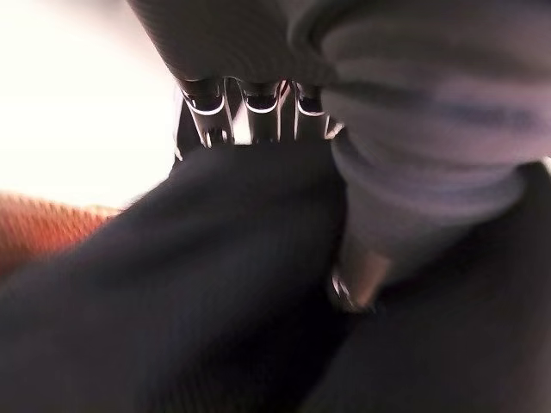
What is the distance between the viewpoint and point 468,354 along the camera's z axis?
6.1 centimetres

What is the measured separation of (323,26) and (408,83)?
0.02 metres

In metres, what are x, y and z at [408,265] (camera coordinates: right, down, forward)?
(0.034, 0.011, 0.073)

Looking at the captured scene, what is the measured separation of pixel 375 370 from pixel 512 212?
0.166 ft

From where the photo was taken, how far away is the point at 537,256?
62 mm

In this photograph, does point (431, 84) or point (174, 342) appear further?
point (174, 342)

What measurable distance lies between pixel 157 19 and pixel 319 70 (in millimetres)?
42

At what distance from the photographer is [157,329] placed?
72 millimetres

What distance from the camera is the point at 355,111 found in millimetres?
61

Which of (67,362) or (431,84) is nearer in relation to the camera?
(431,84)

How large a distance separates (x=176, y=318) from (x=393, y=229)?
62 mm

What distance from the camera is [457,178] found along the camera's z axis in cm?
6.1

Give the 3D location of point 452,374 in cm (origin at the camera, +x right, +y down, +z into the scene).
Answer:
(3.7, 3.3, 6.0)

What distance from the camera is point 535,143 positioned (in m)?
0.05

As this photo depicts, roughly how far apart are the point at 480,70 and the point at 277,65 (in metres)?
0.05

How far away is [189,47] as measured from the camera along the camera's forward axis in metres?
0.07

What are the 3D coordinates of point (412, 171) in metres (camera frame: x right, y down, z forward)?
(0.030, -0.012, 0.062)

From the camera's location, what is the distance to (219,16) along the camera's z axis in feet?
0.20

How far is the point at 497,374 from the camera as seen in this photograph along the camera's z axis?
5.8 cm

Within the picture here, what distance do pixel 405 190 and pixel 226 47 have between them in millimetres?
57
